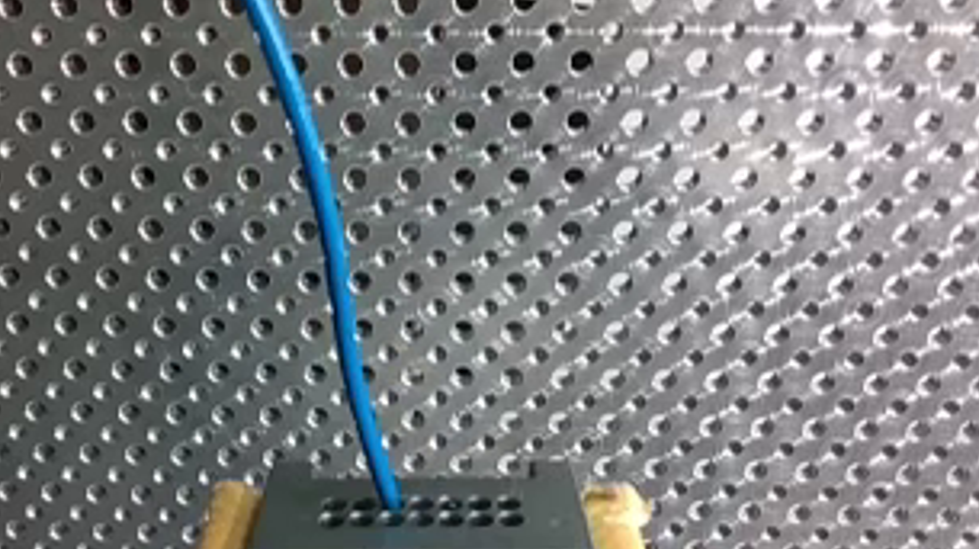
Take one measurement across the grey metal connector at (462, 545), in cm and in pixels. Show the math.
Physical size ≈ 4.0 cm
Endpoints: (245, 545), (592, 545)
Size in the image = 592 − 245 = 347 px
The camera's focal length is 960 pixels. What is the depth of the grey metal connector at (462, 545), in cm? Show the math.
Depth = focal length × physical size / size in the image = 960 × 4.0 / 347 = 11.1 cm
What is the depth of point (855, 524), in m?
0.403
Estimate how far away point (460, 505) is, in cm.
11.8
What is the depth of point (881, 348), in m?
0.369
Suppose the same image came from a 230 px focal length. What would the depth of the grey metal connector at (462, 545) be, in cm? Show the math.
Depth = focal length × physical size / size in the image = 230 × 4.0 / 347 = 2.7 cm
